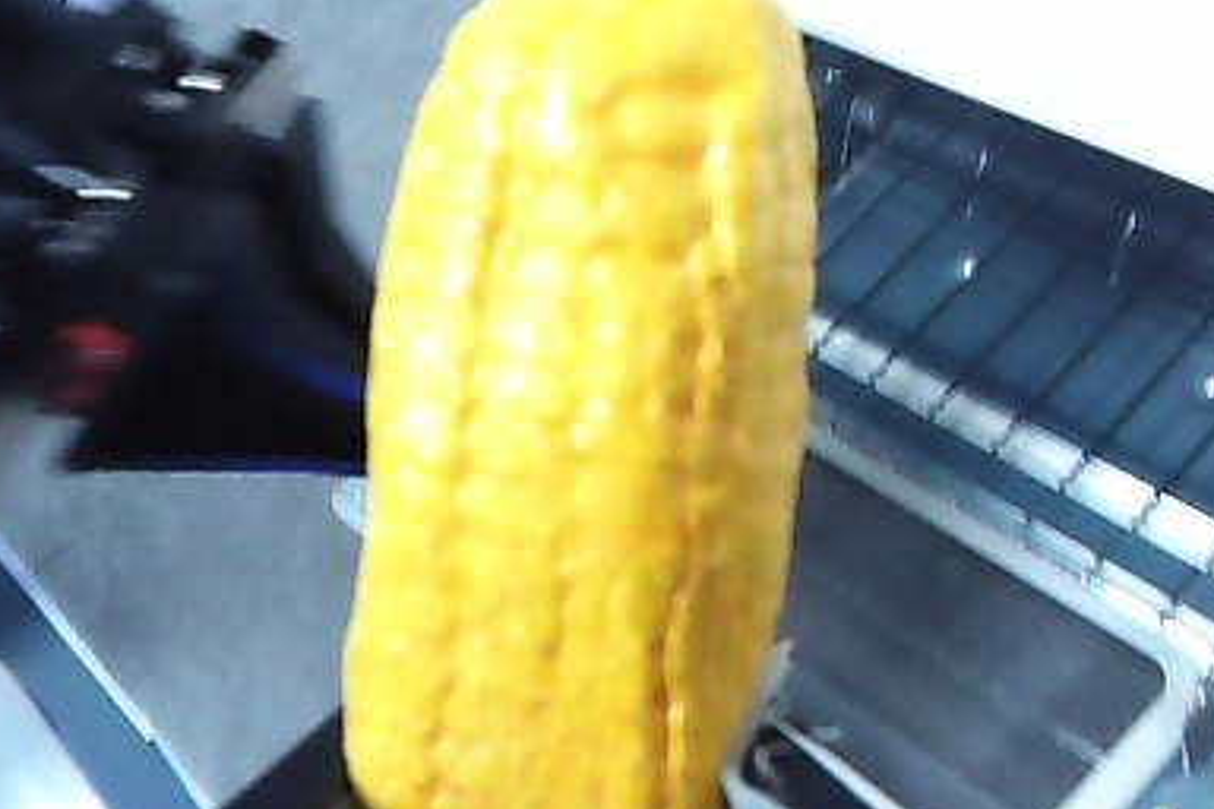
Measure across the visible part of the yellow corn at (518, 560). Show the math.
Actual span: about 3.3 cm
Edges: (363, 548), (786, 583)
Span in the image = sqrt((786 - 363)^2 + (583 - 548)^2) = 424 px
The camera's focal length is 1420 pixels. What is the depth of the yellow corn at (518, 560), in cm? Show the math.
Depth = focal length * actual span / span in the image = 1420 * 3.3 / 424 = 11.1 cm
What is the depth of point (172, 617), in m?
0.570
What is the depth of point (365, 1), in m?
0.802
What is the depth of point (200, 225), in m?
0.271
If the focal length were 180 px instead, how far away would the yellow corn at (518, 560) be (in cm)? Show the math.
Depth = focal length * actual span / span in the image = 180 * 3.3 / 424 = 1.4 cm
